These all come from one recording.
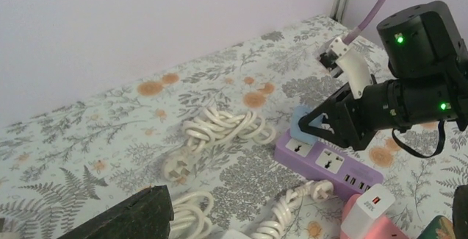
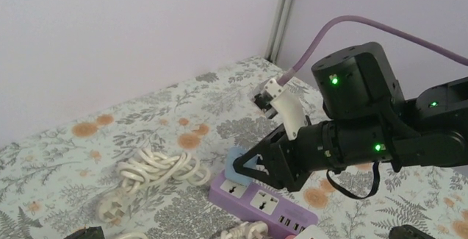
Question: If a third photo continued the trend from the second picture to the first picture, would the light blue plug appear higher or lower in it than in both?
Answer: Higher

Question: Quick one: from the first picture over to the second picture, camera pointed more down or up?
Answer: Up

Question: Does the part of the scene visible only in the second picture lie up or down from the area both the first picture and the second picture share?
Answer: Up

